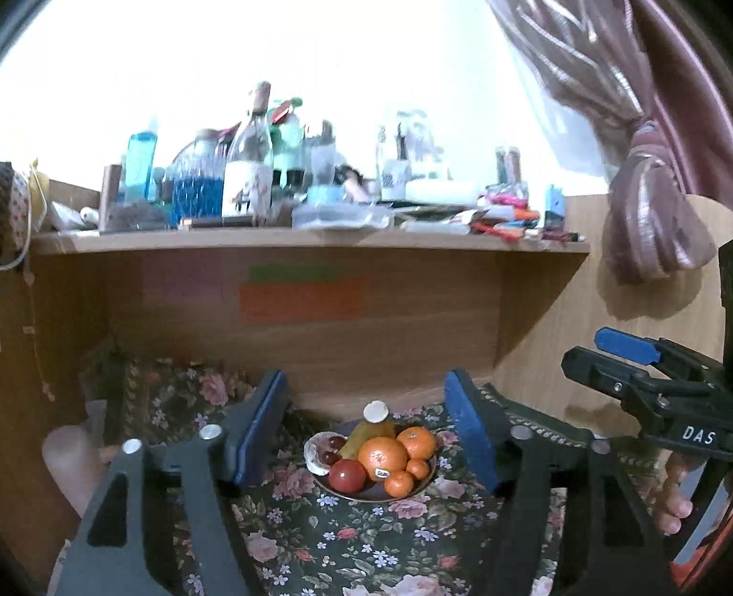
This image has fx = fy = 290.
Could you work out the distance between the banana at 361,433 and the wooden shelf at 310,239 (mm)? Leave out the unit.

315

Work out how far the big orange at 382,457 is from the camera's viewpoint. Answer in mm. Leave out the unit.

341

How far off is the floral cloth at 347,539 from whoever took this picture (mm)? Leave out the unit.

252

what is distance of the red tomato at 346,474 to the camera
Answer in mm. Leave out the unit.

315

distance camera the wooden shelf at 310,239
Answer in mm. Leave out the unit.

244

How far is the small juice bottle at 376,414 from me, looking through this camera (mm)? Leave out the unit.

367

